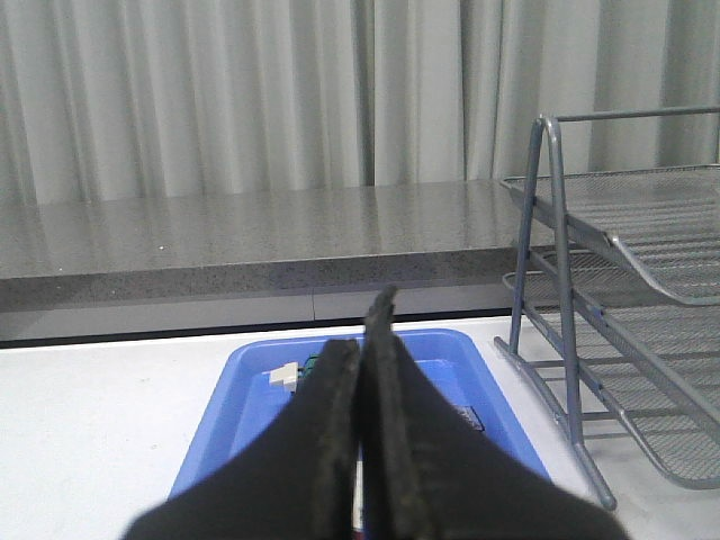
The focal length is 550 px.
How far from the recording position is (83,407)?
56.8 centimetres

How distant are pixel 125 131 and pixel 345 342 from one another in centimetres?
128.1

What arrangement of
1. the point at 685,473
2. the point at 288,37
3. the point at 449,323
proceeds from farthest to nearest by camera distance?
the point at 288,37, the point at 449,323, the point at 685,473

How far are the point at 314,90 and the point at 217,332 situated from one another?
0.687 metres

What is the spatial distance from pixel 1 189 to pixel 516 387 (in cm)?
122.2

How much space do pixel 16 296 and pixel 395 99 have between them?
33.09 inches

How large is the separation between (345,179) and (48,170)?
0.662 m

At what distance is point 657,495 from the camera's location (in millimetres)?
404

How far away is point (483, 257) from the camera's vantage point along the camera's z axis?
2.350ft

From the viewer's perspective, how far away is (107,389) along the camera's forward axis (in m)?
0.602

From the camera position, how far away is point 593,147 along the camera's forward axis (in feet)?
4.210

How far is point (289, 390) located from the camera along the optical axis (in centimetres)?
51.8

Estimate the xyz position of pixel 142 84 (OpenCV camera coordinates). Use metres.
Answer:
(-0.479, -0.351, 1.217)

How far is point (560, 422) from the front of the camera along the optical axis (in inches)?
18.51

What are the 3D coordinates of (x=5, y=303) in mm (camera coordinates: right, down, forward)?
(-457, 74, 714)

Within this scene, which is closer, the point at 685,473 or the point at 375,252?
the point at 685,473

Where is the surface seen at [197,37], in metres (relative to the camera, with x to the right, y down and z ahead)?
(-0.353, -0.448, 1.199)

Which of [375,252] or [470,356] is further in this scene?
[375,252]

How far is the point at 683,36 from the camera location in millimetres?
1225

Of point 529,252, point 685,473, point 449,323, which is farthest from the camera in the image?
point 449,323

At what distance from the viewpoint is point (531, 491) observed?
0.215 ft

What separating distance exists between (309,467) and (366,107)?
1.236 m
